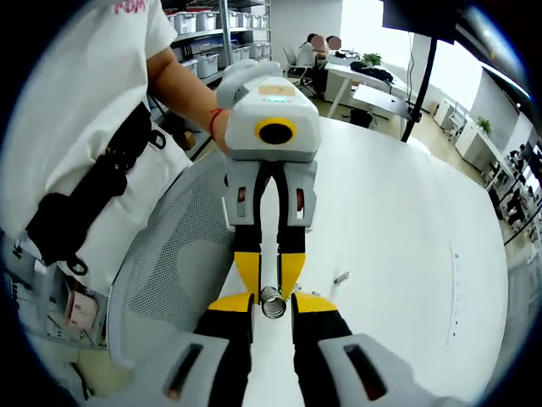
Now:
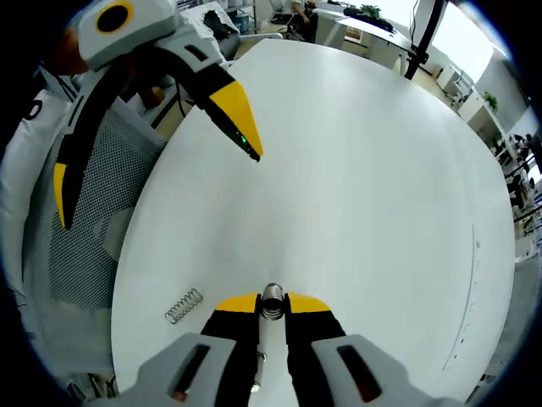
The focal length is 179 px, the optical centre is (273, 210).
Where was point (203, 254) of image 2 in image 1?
hidden
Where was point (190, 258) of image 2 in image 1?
hidden
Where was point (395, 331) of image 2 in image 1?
[402, 305]
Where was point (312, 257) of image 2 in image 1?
[354, 263]
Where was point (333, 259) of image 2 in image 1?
[363, 264]
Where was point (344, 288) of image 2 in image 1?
[370, 278]
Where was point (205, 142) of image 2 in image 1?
hidden
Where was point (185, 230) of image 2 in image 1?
hidden
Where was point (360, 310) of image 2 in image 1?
[380, 291]
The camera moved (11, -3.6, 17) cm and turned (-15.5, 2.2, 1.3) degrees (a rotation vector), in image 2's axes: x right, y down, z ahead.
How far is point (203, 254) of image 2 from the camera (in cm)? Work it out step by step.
Same point in image 1: hidden, so can't triangulate
Estimated depth ≈ 17.5 cm
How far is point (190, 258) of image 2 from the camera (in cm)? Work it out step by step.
Same point in image 1: hidden, so can't triangulate
Estimated depth ≈ 17.4 cm
